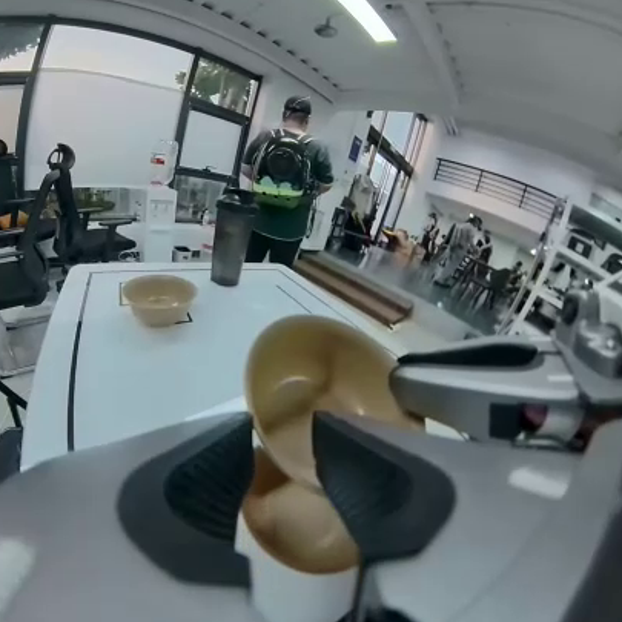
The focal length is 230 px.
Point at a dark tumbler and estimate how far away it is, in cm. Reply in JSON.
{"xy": [234, 209], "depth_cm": 43.8}
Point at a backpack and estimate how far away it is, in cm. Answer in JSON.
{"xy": [281, 168], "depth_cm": 124.3}
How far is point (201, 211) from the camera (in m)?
3.091
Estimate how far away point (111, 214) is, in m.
2.315
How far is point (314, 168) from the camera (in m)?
1.354
